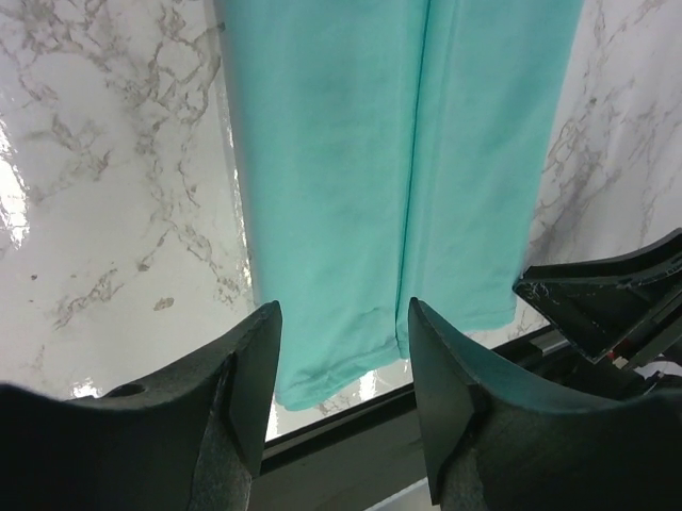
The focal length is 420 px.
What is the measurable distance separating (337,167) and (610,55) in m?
0.238

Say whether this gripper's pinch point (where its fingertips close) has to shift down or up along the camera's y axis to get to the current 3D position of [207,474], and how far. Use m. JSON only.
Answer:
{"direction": "down", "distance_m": 0.019}

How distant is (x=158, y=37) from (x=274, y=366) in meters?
0.144

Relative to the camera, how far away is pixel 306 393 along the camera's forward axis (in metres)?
0.288

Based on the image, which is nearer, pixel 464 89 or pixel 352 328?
pixel 464 89

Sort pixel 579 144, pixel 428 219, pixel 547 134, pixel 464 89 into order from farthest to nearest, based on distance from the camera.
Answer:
1. pixel 579 144
2. pixel 547 134
3. pixel 428 219
4. pixel 464 89

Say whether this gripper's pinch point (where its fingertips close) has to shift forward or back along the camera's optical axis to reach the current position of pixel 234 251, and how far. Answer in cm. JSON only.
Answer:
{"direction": "forward", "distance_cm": 8.2}

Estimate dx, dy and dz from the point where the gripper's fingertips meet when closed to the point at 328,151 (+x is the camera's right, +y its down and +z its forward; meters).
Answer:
(-0.009, -0.078, 0.084)

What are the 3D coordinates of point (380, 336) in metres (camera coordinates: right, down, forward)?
(0.026, 0.061, 0.319)

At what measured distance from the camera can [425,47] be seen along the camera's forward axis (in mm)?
235

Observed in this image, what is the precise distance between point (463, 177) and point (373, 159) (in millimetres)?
77

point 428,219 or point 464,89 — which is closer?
point 464,89

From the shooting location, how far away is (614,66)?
0.319 meters

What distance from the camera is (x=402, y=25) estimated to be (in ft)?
0.727

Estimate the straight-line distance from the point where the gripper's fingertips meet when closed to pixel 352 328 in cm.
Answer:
15.6

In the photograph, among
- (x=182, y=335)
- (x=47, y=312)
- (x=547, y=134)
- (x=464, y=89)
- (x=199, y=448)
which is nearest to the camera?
(x=199, y=448)

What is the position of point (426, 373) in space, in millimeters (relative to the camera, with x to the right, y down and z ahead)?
(22, 32, 116)

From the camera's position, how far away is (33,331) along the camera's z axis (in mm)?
198

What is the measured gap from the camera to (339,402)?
1.086 feet

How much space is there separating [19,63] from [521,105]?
0.918 ft

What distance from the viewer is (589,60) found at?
30.3 cm

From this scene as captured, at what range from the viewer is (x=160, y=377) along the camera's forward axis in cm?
8.1

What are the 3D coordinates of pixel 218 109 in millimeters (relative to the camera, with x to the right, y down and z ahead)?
(-60, -70, 196)

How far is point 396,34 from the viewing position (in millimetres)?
223

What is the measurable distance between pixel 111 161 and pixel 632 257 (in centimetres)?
36.2

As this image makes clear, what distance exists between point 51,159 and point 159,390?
15.0cm

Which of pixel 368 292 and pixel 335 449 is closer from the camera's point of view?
pixel 368 292
